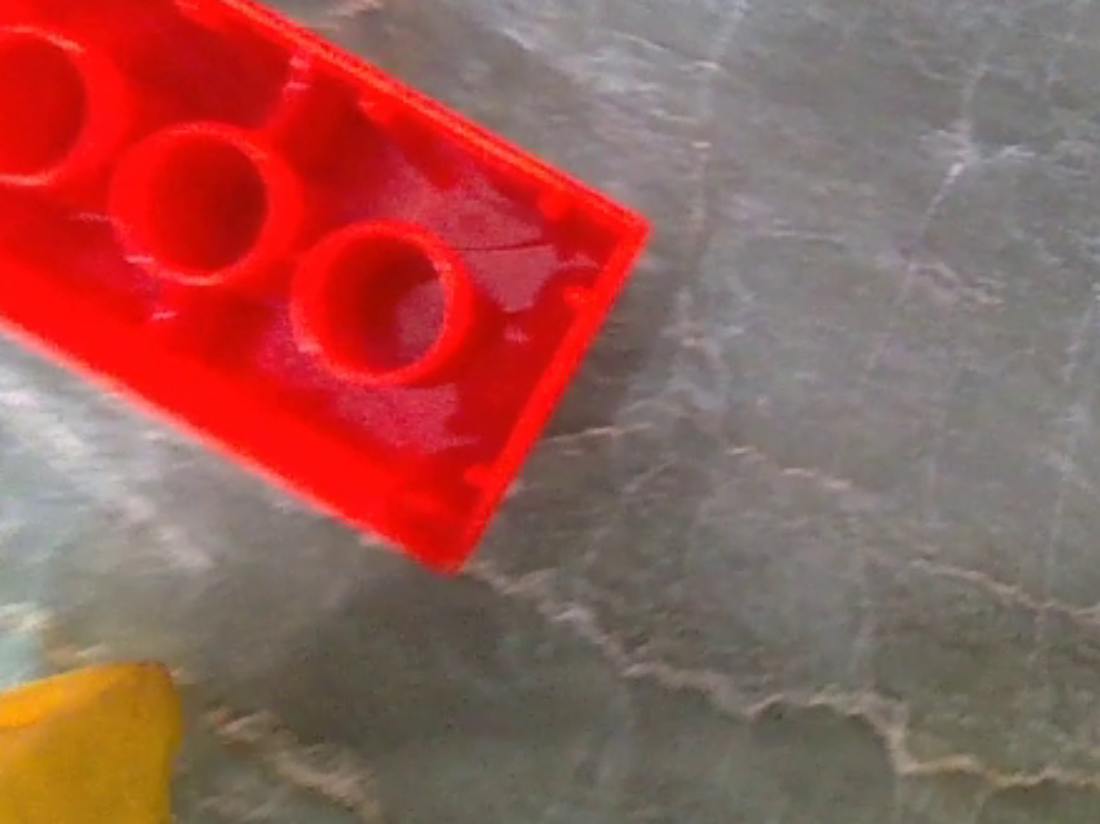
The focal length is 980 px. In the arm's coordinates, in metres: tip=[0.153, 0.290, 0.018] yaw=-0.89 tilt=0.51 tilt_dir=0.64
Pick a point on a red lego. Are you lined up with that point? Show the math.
Red lego: at (101, 151)
Where the gripper would land: (656, 698)
Error right in the picture: about -0.045 m
Error up in the picture: about 0.049 m
Picture right, in the arm's axes = (cos(yaw), sin(yaw)) = (cos(-0.89), sin(-0.89)) = (0.629, -0.777)
Picture up, in the arm's axes = (-sin(yaw), cos(yaw)) = (0.777, 0.629)
Move = error right * picture right + error up * picture up = -0.045 * (0.629, -0.777) + 0.049 * (0.777, 0.629) = (0.010, 0.066) m
Goal = tip + move = (0.153, 0.290) + (0.010, 0.066) = (0.163, 0.356) m
Length of the move = sqrt(0.010^2 + 0.066^2) = 0.067 m
Lined up (within 0.02 m)? 0.067 >= 0.02, so no
